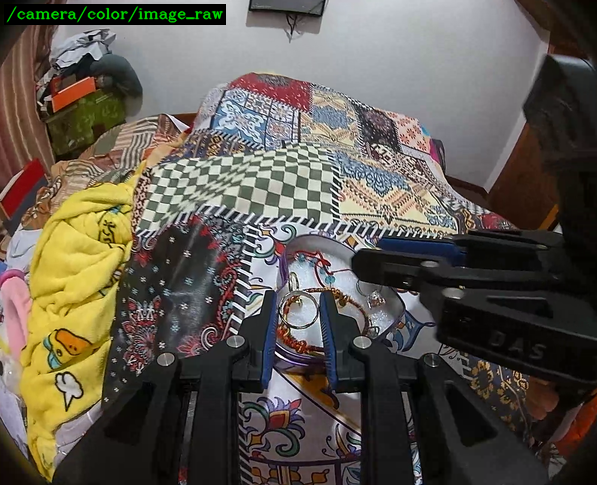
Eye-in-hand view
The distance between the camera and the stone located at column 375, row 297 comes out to 159 mm.
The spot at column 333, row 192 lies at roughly 260 mm from the camera.
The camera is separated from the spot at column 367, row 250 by 122 mm.
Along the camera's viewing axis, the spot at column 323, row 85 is 1157 mm out.
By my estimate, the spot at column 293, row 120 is 541 mm from the camera.
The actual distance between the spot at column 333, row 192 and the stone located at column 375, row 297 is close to 140 mm.
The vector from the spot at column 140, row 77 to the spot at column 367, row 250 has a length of 1696 mm.
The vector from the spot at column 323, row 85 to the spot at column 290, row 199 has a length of 1289 mm.
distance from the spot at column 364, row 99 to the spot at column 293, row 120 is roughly 996 mm
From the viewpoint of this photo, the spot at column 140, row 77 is 934 mm away.
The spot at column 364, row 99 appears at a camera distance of 1221 mm.
